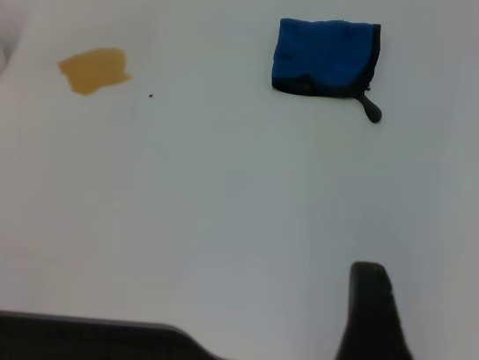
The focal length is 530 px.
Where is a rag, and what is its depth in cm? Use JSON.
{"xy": [326, 57], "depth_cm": 60.9}
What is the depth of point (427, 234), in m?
0.506
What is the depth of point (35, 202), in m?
0.527
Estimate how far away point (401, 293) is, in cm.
47.6
